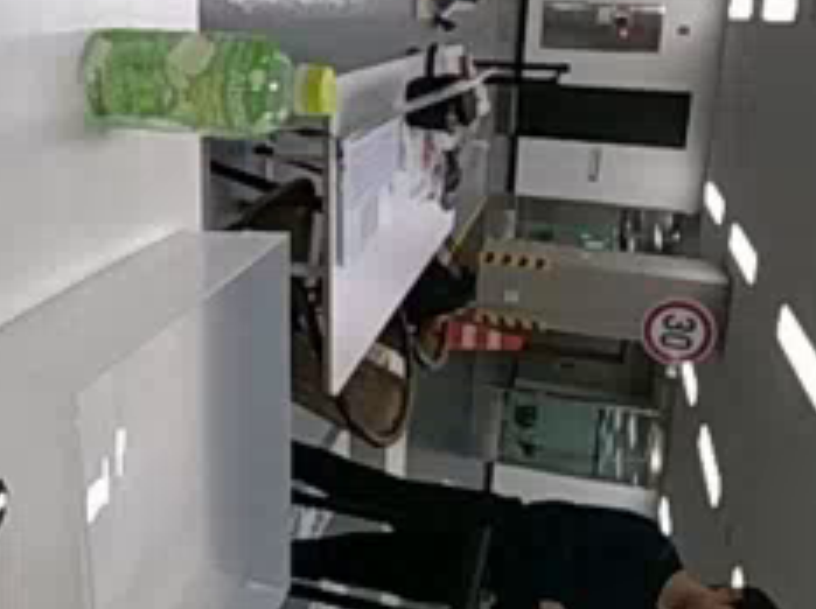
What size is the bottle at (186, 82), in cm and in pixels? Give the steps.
Actual size ≈ 15.3 cm
Edges: (84, 79), (333, 88)
Size in pixels = √((333 - 84)² + (88 - 79)²) = 249 px
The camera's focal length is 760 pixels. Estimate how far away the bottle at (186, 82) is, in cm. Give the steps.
Depth = focal length × actual size / size in pixels = 760 × 15.3 / 249 = 46.7 cm
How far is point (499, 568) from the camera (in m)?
2.001
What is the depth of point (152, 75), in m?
0.451
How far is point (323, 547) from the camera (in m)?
2.398
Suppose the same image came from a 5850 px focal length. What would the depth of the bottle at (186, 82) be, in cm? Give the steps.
Depth = focal length × actual size / size in pixels = 5850 × 15.3 / 249 = 359.5 cm
